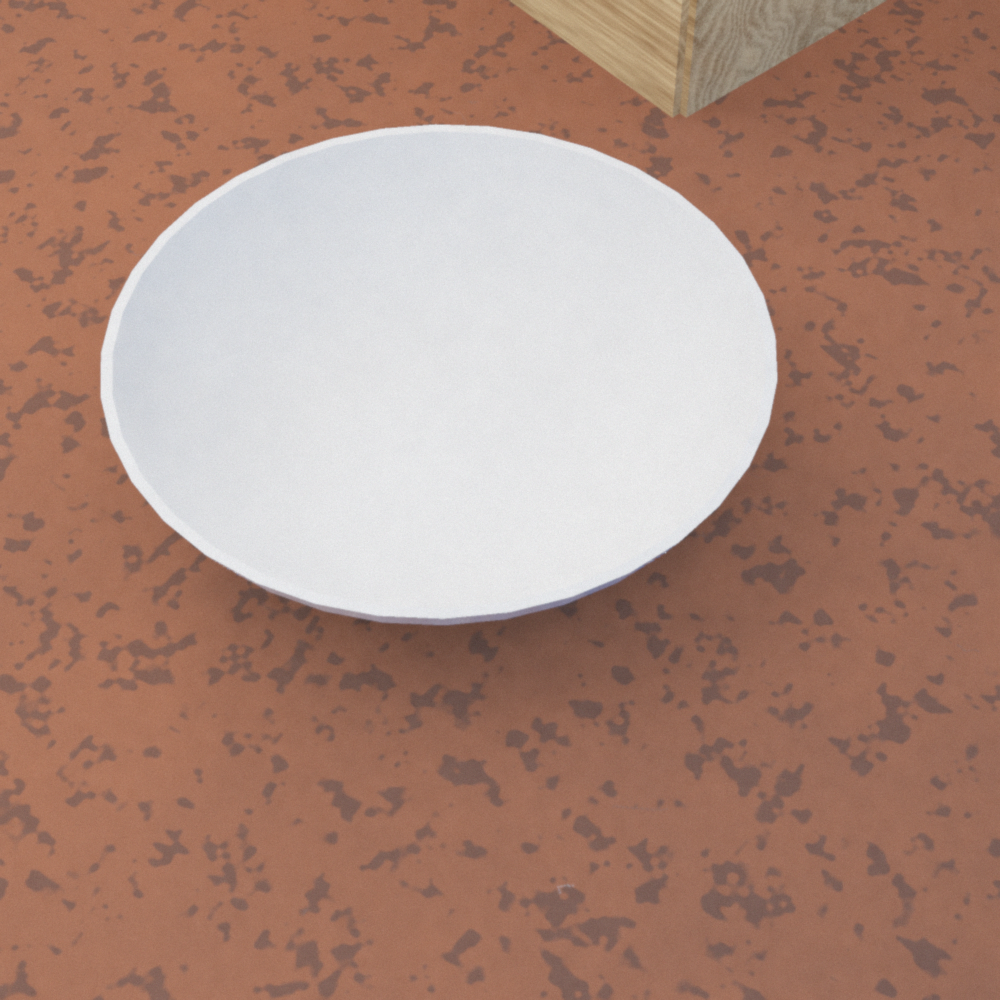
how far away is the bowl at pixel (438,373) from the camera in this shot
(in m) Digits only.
0.573
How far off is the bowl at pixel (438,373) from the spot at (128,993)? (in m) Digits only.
0.204
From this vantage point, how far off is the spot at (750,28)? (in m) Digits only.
0.645
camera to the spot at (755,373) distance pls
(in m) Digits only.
0.527
